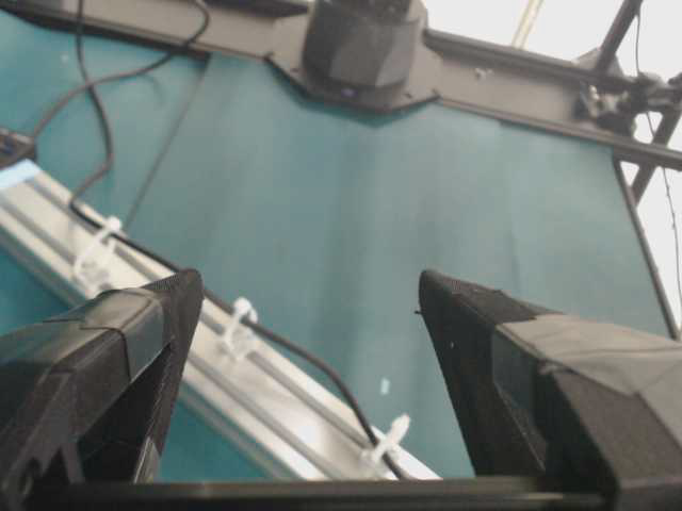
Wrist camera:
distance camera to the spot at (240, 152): 0.642 m
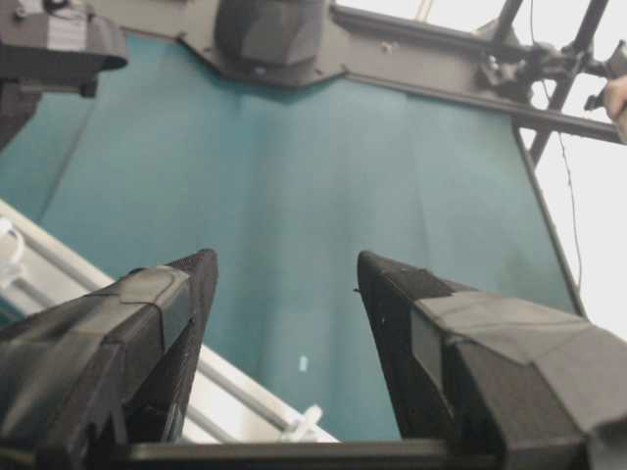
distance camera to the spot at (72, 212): 0.512 m
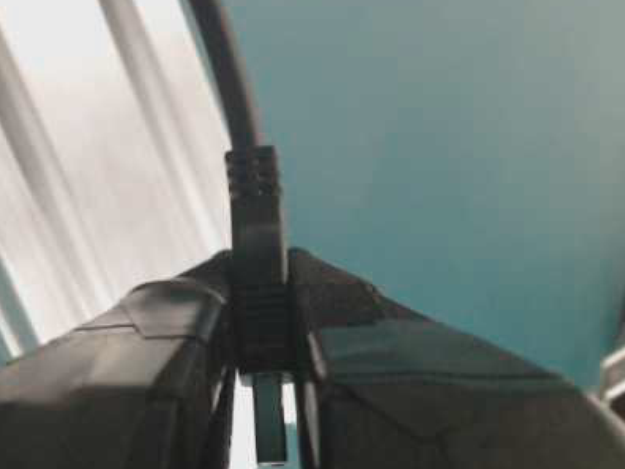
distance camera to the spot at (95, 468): 0.080 m
